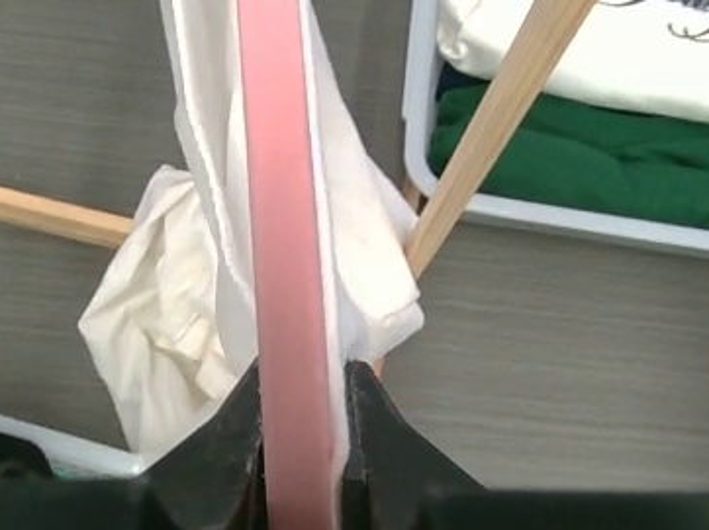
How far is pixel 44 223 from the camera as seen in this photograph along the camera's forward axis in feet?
1.79

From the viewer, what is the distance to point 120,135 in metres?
0.62

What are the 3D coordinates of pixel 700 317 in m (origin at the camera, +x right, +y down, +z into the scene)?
(0.279, 0.043, 0.626)

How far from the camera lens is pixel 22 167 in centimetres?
59.6

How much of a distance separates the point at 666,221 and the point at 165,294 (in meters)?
0.36

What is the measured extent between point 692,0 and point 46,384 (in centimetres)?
60.6

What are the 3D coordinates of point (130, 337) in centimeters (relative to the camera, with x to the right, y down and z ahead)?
(-15.3, 4.9, 51.6)

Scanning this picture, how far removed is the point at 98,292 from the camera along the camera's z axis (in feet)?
1.65

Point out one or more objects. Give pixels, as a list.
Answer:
- pink hanger [284,186]

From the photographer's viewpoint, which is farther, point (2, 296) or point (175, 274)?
point (2, 296)

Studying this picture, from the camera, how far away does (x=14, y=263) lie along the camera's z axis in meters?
0.57

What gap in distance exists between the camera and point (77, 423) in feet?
1.75

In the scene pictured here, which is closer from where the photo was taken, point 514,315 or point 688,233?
point 688,233

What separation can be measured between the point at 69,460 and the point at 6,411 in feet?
0.42

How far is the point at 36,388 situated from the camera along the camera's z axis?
21.20 inches

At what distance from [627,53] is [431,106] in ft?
0.50

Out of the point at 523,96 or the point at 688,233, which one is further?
the point at 688,233

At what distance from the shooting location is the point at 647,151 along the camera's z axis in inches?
23.48
